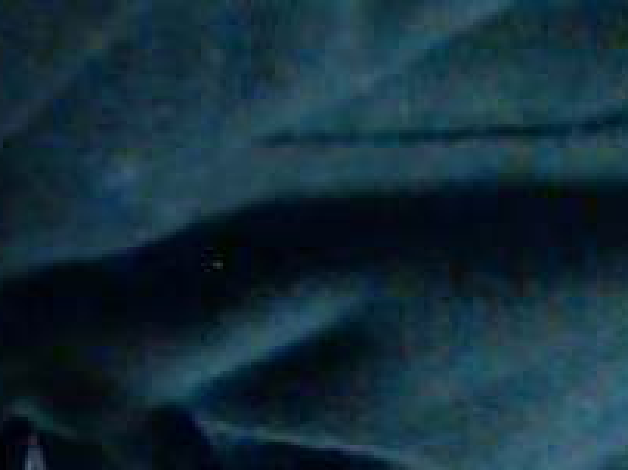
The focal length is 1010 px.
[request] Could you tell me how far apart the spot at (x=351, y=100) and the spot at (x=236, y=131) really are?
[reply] 11 millimetres
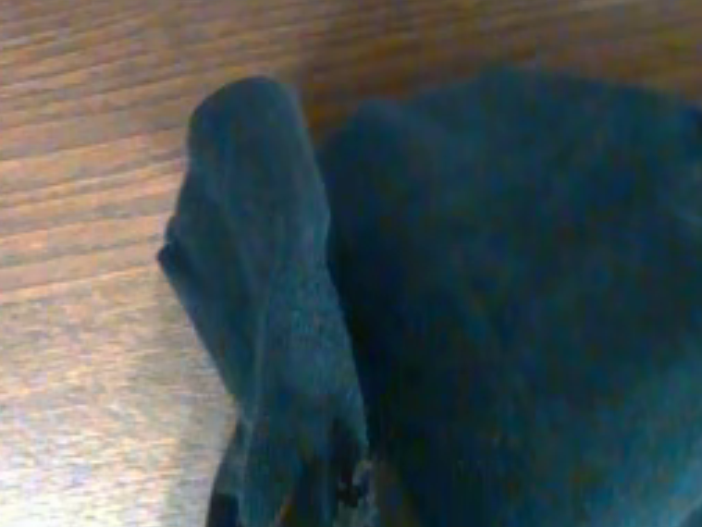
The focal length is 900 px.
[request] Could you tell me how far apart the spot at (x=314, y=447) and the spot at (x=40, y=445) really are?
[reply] 151 millimetres
